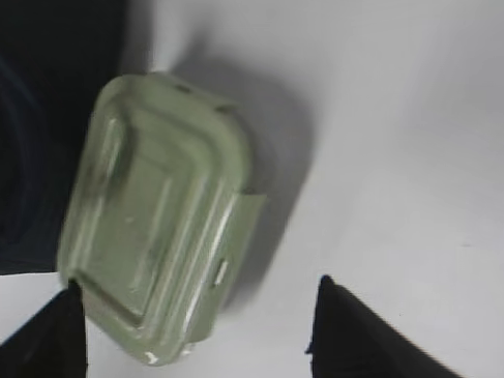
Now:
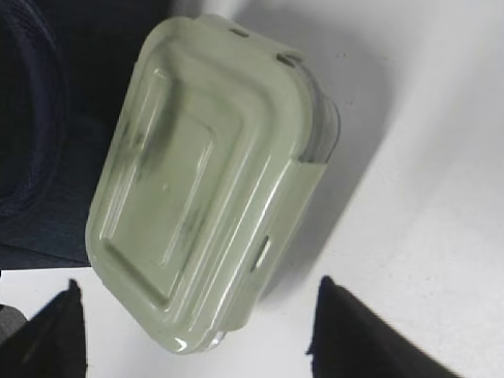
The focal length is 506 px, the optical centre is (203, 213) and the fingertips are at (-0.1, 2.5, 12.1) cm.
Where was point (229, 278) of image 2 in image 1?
[193, 296]
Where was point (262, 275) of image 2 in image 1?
[221, 293]
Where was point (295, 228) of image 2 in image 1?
[245, 250]
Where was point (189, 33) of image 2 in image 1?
[140, 89]
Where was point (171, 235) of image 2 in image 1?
[139, 262]
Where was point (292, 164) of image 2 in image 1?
[238, 196]
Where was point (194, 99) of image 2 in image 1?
[147, 144]
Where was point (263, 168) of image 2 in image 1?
[214, 201]
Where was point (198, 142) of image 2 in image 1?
[154, 181]
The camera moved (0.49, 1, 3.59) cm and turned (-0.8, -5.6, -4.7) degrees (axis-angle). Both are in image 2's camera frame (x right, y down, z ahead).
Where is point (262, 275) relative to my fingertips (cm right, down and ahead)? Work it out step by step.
Match in image 1: (221, 293)
Lens distortion: small, but there's too little parallax to triangulate reliably
Depth: about 21.9 cm
Right of the camera = (x - centre x) * depth / focal length = (262 - 203) * 21.9 / 506 = 2.6 cm
Down from the camera = (y - centre y) * depth / focal length = (275 - 213) * 21.9 / 506 = 2.7 cm
Offset = (right, down, depth) - fingertips = (2.6, 2.7, 21.9) - (-0.1, 2.5, 12.1) = (2.7, 0.2, 9.8) cm
Between the fingers? no
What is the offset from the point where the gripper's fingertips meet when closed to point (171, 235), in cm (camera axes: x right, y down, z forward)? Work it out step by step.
Match in image 1: (139, 262)
Lens distortion: small
Without the rotation = (139, 262) rotated by (0.8, 5.6, 4.7) degrees = (185, 251)
Shift in y = 251 - 235 = 16 px
Pixels from centre = 251 - 213 = 38 px
Depth = (focal length * move down - pixels from centre * move ahead) / shift = (506 * 1 - 38 * 3.59) / 16 = (506 - 136.42) / 16 = 369.58 / 16 = 23.1 cm
Right of the camera = (x - centre x) * depth / focal length = (171 - 203) * 23.1 / 506 = -1.5 cm
Down from the camera = (y - centre y) * depth / focal length = (235 - 213) * 23.1 / 506 = 1.0 cm
Offset = (right, down, depth) - fingertips = (-1.5, 1.0, 23.1) - (-0.1, 2.5, 12.1) = (-1.4, -1.5, 11.0) cm
Between the fingers? no
